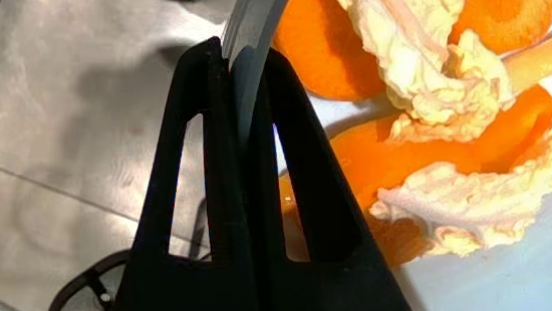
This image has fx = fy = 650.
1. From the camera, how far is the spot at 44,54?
1.034 m
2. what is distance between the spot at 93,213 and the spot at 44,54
0.282 m
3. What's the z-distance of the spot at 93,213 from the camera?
1.086 m
